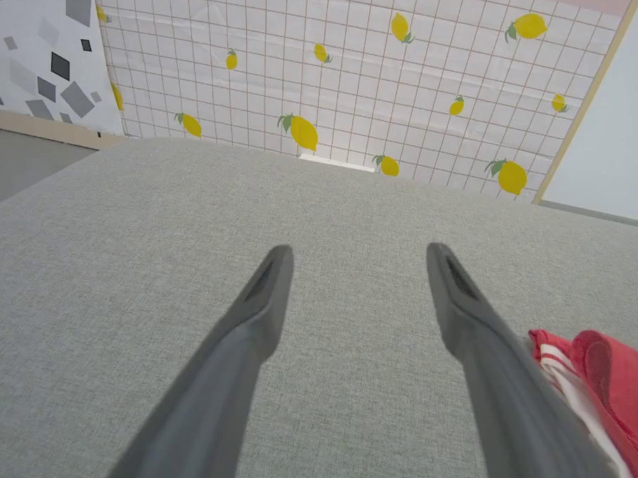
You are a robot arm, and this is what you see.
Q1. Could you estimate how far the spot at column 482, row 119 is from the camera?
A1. 815 millimetres

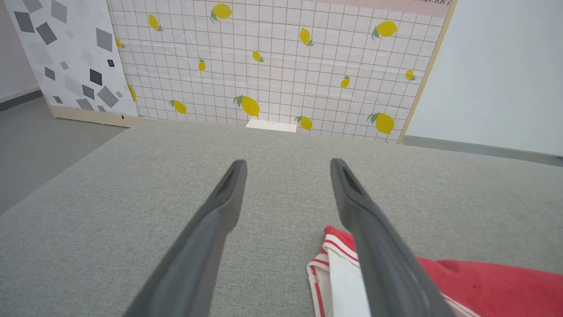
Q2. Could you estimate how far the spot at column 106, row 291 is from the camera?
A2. 180 millimetres

